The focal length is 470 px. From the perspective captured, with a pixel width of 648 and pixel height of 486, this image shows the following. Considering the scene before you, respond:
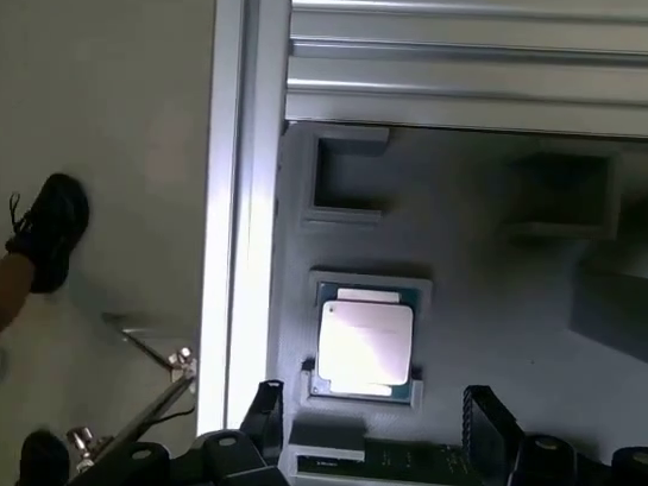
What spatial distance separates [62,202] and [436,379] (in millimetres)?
1027

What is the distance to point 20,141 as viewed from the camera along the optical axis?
104.8 centimetres

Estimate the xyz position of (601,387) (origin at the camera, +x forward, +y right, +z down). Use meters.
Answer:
(0.222, 0.132, 0.069)

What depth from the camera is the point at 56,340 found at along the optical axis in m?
1.05

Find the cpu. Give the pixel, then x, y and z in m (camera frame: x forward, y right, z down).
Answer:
(366,344), at (0.209, 0.019, 0.045)

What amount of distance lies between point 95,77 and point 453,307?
1.08 meters

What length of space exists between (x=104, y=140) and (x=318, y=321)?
3.260 ft

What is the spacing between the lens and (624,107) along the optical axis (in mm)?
224

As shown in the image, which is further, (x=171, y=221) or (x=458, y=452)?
(x=171, y=221)

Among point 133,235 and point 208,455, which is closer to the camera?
point 208,455

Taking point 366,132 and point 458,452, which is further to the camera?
point 458,452

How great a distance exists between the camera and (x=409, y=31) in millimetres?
227

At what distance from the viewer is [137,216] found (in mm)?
1038

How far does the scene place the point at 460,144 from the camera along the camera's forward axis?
22.1cm

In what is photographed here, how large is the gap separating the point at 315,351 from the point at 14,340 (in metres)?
1.10

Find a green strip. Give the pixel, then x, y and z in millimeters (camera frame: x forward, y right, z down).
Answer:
[411, 460], at (212, 40, 100)

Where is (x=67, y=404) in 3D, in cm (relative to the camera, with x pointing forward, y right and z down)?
(104.7, -59.0, 37.2)

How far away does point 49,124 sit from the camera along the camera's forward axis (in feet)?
3.43

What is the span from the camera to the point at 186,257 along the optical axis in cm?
103.3
